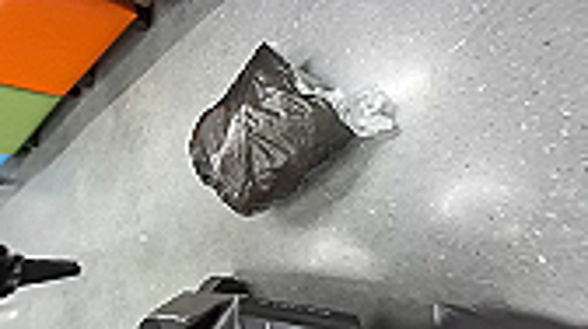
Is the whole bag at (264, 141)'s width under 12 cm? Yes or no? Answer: No.
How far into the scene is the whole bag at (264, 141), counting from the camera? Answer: 59.1 cm.
